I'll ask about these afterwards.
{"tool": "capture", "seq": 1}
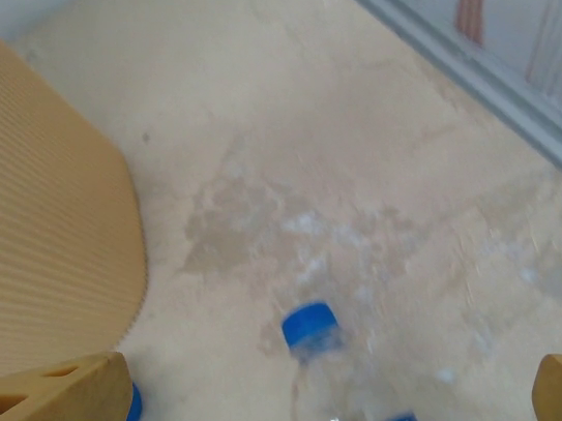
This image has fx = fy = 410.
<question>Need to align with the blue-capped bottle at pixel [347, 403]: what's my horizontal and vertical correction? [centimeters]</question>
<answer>0.9 to the right, then 12.4 down</answer>
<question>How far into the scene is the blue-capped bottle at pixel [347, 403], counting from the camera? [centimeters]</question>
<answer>23.3</answer>
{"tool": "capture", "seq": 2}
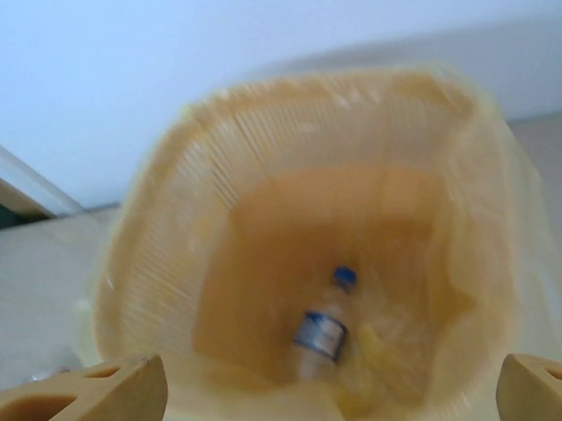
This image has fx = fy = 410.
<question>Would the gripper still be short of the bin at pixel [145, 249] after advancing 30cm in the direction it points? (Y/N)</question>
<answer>N</answer>
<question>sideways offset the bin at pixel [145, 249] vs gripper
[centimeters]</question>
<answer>13.5 to the left</answer>
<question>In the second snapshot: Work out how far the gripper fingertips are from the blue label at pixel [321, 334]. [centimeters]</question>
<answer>36.6</answer>
